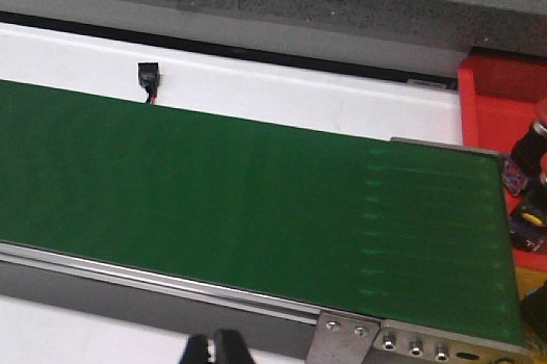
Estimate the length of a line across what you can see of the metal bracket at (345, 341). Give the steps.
Physical span ≈ 3.3 cm
Endpoints: (314, 334), (370, 348)
Span in pixels = sqrt((370 - 314)^2 + (348 - 334)^2) = 58 px
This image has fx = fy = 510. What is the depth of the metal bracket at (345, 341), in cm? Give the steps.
Depth = focal length * physical span / span in pixels = 510 * 3.3 / 58 = 29.0 cm
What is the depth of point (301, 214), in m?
0.331
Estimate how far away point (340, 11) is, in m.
0.475
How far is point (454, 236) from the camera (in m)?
0.320
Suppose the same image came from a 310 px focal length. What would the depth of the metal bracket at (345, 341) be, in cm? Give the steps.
Depth = focal length * physical span / span in pixels = 310 * 3.3 / 58 = 17.6 cm
